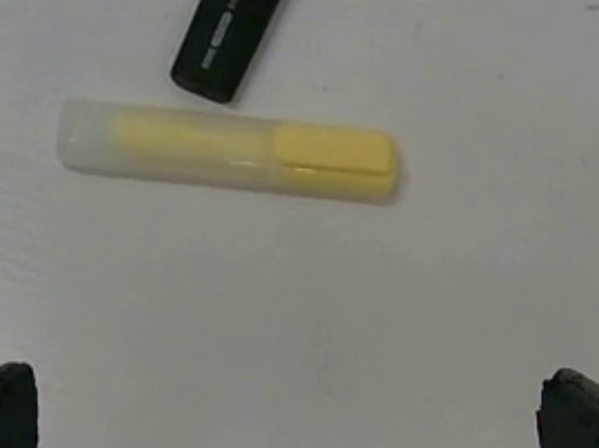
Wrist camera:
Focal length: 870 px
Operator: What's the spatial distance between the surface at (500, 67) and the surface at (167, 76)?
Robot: 5.1 inches or so.
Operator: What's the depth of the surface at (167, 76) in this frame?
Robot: Estimated at 12.6 inches.
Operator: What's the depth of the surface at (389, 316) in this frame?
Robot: Its depth is about 12.0 inches.
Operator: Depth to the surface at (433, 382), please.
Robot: The depth is 11.8 inches.
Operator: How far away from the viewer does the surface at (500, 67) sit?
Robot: Maybe 13.5 inches.
